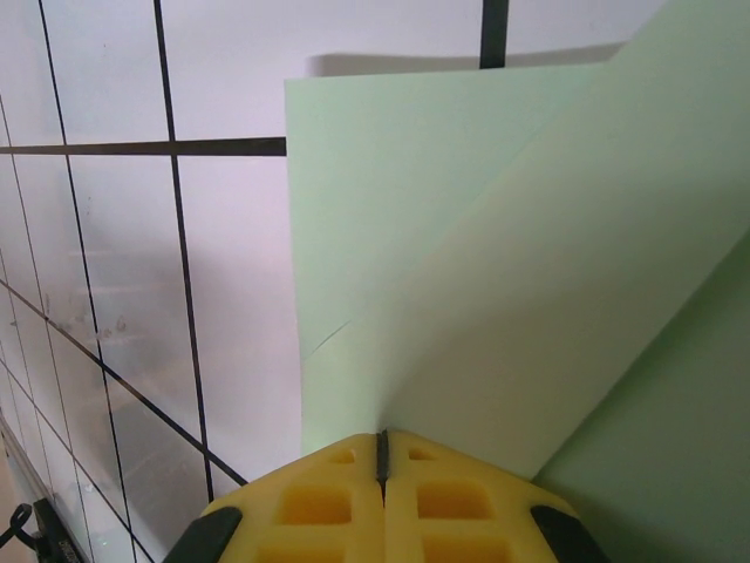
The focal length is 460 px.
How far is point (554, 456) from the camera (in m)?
0.070
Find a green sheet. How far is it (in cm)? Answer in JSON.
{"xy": [490, 351], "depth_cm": 7.5}
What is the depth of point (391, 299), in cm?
8.7
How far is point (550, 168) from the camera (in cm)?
6.1
